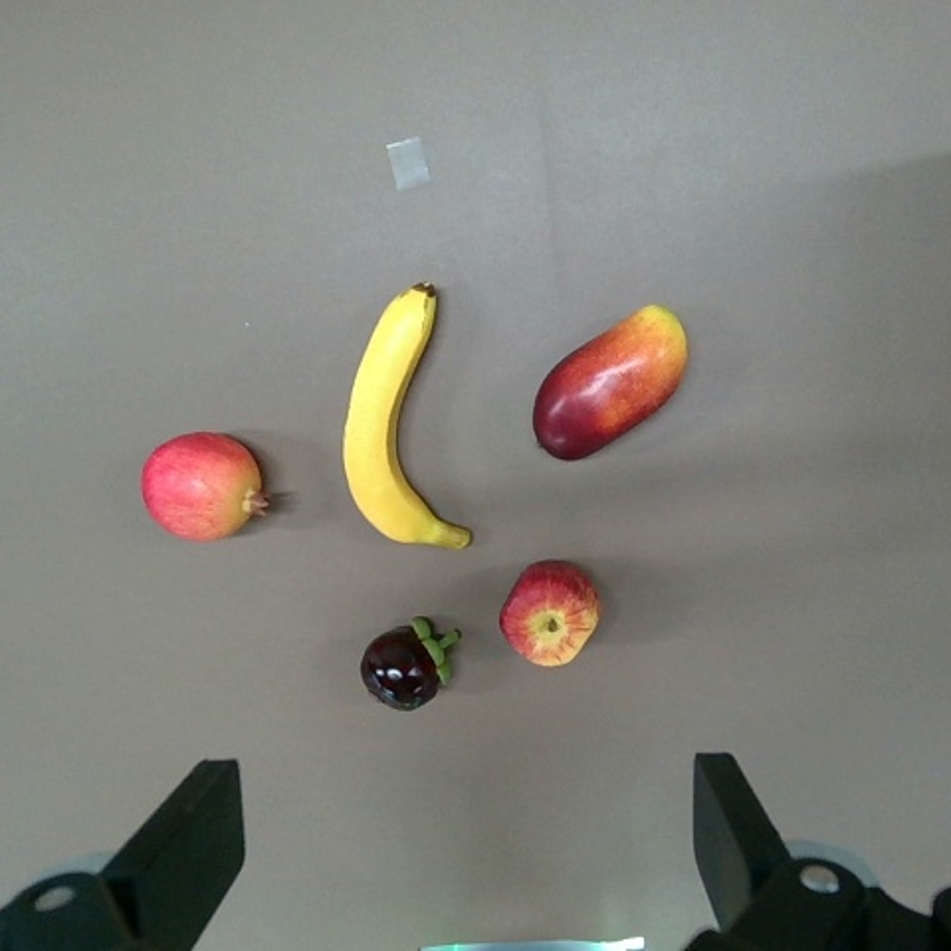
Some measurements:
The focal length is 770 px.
Approach-axis distance from fingertips to the fruit at <619, 377>, please.
a: 0.545 m
b: 0.340 m
b
Q: in the gripper's frame, how should the end effector translate to align with the fruit at <619, 377>?
a: 0.072 m right, then 0.101 m down
b: 0.072 m left, then 0.101 m up
c: 0.072 m left, then 0.101 m down
d: 0.072 m right, then 0.101 m up
d
how far forward must the claw go to be level with the apple at <547, 619>
a: 1.568 m
b: 0.364 m
c: 0.755 m
d: 0.175 m
b
The gripper needs to line up with the apple at <547, 619>; what side-to-side move does that take?
a: 0.028 m right
b: 0.028 m left
a
